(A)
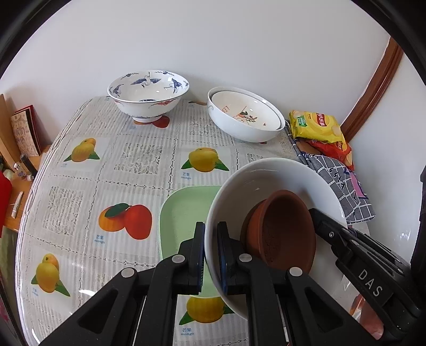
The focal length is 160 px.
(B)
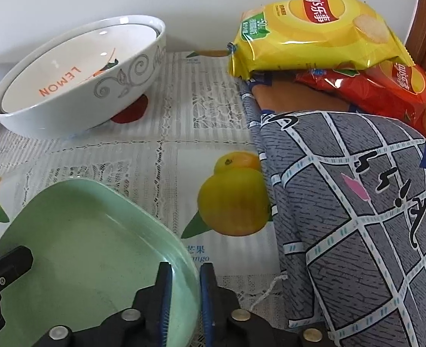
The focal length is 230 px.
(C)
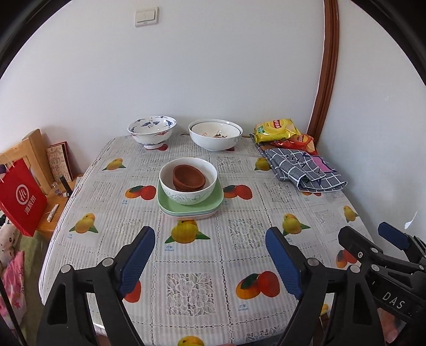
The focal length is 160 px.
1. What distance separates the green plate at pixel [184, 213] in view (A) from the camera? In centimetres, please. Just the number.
22.0
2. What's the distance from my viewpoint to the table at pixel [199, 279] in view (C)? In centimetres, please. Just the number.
24.8
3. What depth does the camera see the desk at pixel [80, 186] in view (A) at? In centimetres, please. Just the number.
21.2
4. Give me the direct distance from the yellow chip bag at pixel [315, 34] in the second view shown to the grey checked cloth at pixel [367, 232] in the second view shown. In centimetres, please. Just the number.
17.8
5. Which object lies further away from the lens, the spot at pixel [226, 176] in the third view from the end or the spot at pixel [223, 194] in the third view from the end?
spot at pixel [226, 176] in the third view from the end
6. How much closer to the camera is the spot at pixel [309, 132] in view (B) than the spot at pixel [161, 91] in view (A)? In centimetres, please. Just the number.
21.6
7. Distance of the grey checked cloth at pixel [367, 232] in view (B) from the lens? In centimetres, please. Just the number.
9.3
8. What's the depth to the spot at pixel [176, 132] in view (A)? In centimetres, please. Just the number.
33.2
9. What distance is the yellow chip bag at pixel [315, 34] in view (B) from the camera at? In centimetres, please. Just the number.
17.6
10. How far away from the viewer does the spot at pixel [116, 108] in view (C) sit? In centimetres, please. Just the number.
55.7
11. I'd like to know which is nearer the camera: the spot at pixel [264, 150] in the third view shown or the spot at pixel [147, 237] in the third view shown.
spot at pixel [147, 237] in the third view shown
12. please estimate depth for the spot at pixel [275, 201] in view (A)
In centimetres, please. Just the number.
11.0
